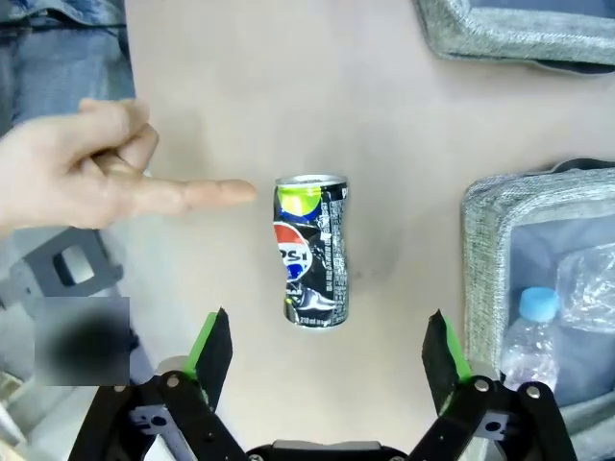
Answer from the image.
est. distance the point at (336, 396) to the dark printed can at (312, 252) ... 7 inches.
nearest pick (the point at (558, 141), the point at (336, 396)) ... The point at (558, 141).
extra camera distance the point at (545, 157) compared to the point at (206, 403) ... 6 inches.
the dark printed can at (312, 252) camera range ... 10 inches.
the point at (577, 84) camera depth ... 9 inches.
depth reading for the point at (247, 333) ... 13 inches.
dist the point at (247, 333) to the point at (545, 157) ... 13 inches.
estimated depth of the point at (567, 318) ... 10 inches.
